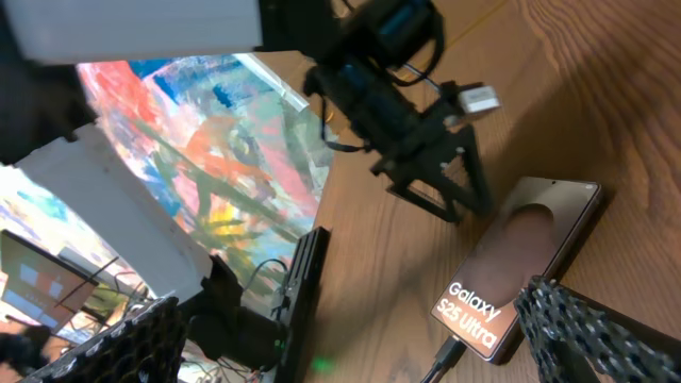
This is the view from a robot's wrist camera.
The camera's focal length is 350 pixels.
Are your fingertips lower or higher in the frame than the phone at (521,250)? lower
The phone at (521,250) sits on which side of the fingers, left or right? right
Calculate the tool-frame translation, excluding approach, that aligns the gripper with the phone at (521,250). right by 153 mm, down by 95 mm
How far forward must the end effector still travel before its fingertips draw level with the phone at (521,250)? 170 mm
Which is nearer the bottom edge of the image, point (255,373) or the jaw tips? point (255,373)
